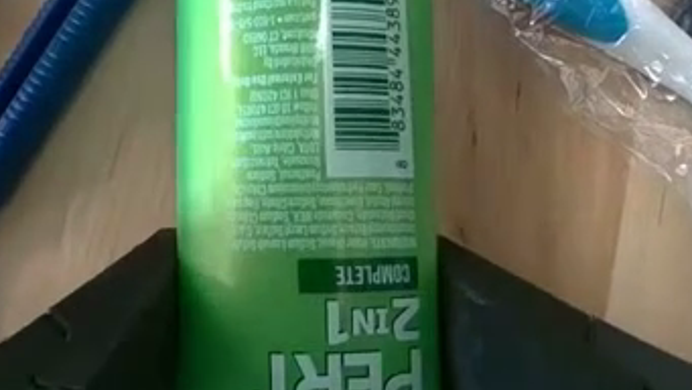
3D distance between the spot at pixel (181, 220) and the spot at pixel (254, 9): 30 mm
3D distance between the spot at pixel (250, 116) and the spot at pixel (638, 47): 62 mm
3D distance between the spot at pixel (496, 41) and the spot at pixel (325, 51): 38 mm
